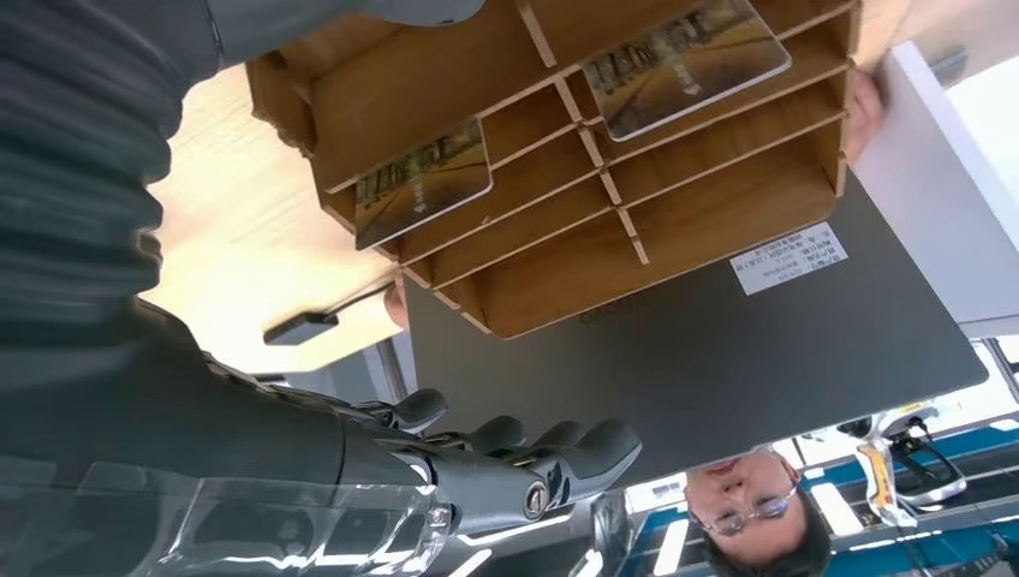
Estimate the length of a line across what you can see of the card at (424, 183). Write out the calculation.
Physical size ≈ 5.6 cm
Edge pixels: (355, 218), (486, 152)
Apparent size = √((486 − 355)² + (218 − 152)²) = 147 px
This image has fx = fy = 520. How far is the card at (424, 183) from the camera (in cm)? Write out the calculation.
Distance = focal length × physical size ÷ apparent size = 520 × 5.6 ÷ 147 = 19.8 cm
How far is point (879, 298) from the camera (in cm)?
32.3
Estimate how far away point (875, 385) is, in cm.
30.6
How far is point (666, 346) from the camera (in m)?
0.369
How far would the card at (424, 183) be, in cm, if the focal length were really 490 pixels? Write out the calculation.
Distance = focal length × physical size ÷ apparent size = 490 × 5.6 ÷ 147 = 18.7 cm
